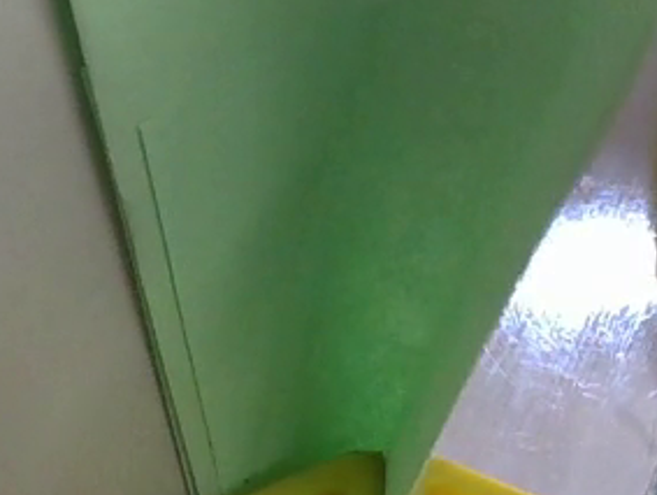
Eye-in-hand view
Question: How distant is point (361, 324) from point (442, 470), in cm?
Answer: 1.6 cm

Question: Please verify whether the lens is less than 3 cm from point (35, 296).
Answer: no

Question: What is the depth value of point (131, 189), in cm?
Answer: 7.0 cm

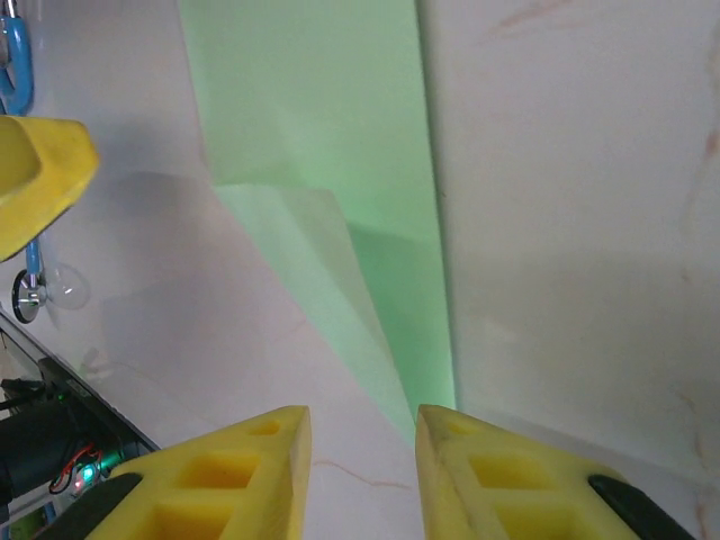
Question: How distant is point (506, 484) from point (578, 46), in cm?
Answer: 7.9 cm

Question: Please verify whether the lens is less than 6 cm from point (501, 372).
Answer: no

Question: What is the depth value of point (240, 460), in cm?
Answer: 7.2 cm

